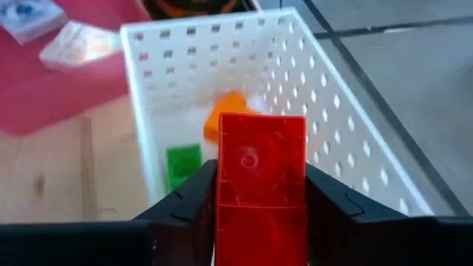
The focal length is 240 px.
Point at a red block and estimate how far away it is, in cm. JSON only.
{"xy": [260, 174], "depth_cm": 8.4}
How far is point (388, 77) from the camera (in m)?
1.494
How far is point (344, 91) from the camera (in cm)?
17.2
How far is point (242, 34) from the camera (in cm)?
20.4
